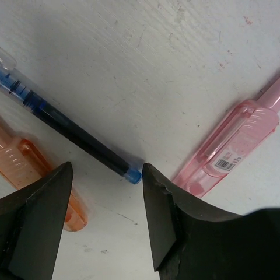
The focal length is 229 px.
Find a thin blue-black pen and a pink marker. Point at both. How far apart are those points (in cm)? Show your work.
Thin blue-black pen: at (52, 125), depth ≈ 12.7 cm
Pink marker: at (233, 143), depth ≈ 13.0 cm
Difference across the image ≈ 10.3 cm
Depth difference = 13.0 - 12.7 = 0.3 cm
Straight-line distance = √(difference across the image² + depth difference²) = √(10.3² + 0.3²) = 10.3 cm
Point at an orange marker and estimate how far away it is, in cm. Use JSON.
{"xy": [17, 157], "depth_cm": 12.9}
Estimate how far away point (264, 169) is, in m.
0.163
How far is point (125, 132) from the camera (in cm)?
13.7
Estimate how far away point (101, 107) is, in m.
0.126
